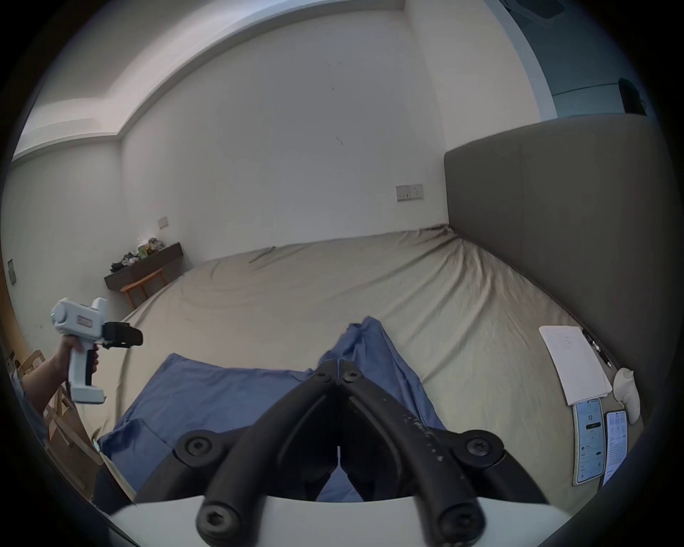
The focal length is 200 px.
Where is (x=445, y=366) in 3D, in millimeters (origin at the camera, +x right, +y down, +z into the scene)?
(193, 174, 321)

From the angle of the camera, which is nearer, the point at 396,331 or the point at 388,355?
the point at 388,355

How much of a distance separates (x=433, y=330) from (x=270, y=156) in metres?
1.387

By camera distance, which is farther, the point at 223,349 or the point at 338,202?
the point at 338,202

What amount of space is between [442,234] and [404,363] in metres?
0.960

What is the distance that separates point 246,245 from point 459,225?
149.3cm

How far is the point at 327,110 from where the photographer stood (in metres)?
1.022

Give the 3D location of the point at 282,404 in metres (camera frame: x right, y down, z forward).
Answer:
(-0.023, 0.050, 0.065)

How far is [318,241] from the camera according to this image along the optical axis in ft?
4.516

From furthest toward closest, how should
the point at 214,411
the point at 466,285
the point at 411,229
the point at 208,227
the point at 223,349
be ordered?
the point at 208,227 > the point at 411,229 > the point at 466,285 > the point at 223,349 > the point at 214,411

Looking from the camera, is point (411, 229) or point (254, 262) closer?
point (254, 262)

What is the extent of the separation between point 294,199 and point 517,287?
1.311m

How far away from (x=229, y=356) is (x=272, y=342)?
12.3cm

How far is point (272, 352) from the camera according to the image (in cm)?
44.1

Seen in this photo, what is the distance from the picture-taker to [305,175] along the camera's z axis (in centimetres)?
121.4

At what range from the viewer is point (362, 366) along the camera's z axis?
362 millimetres

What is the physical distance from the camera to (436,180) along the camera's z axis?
113.0cm

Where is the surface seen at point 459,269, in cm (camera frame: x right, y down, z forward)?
(42.4, -1.6, 65.6)

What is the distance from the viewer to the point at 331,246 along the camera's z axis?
3.960 ft

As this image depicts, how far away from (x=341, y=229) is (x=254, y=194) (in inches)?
26.96

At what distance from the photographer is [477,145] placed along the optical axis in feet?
2.025

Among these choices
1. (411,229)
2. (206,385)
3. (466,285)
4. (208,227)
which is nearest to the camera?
(206,385)

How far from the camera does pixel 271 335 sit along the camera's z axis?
0.502 m
